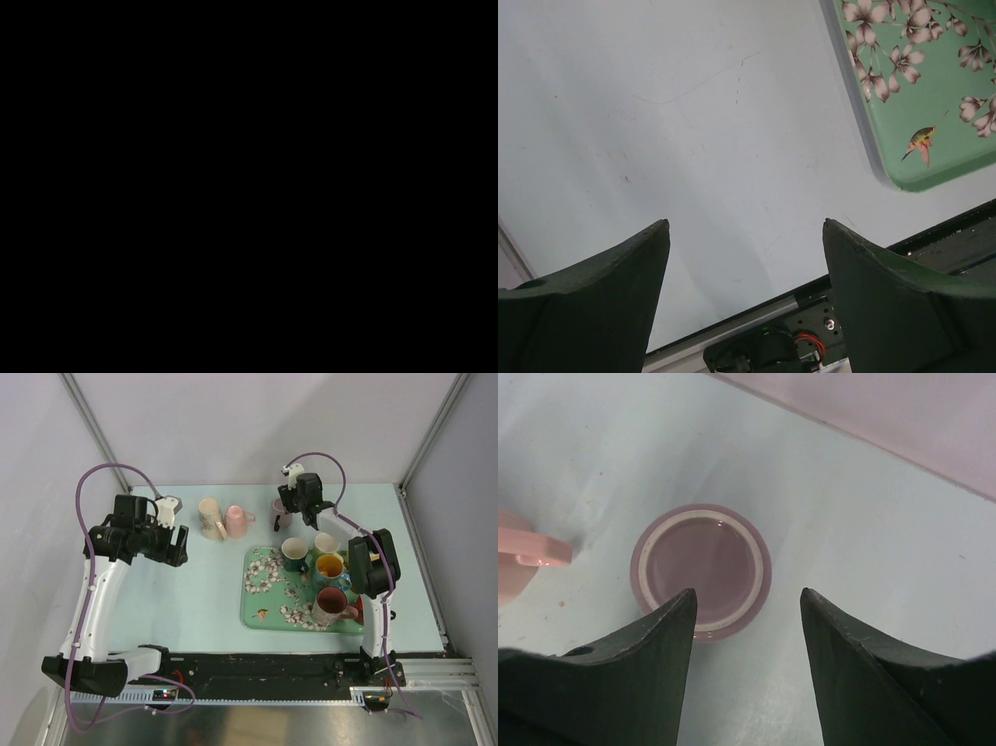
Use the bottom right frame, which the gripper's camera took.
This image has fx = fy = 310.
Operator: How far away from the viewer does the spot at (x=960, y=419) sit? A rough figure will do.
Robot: 25 cm
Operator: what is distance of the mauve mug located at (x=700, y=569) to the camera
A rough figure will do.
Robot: 18 cm
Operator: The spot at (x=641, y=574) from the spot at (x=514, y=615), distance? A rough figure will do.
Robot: 14 cm
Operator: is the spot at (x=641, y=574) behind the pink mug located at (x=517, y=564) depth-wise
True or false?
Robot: false
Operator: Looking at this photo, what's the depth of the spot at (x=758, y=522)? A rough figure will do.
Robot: 27 cm
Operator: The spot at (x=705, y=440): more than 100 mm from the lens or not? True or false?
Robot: true
